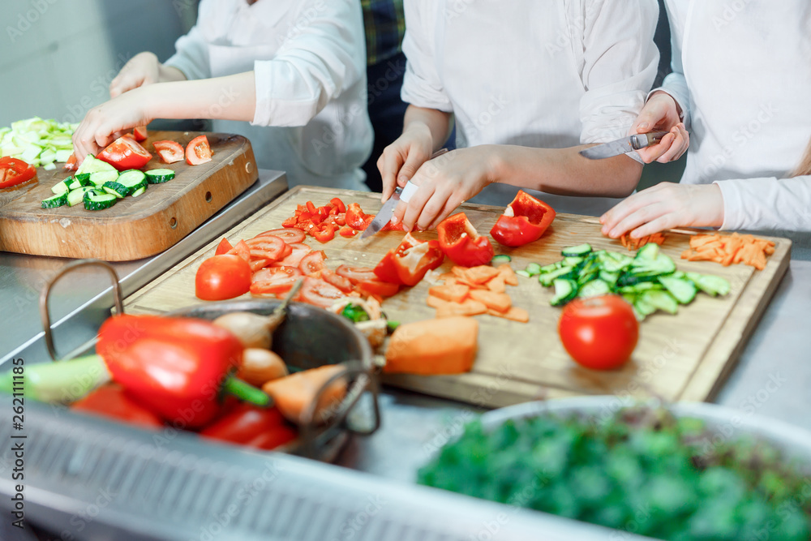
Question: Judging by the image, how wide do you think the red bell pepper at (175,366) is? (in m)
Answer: 0.075 m

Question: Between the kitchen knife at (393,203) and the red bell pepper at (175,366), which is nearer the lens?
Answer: the red bell pepper

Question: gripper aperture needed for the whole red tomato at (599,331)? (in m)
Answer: 0.067 m

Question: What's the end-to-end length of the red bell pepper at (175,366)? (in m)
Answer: 0.132 m

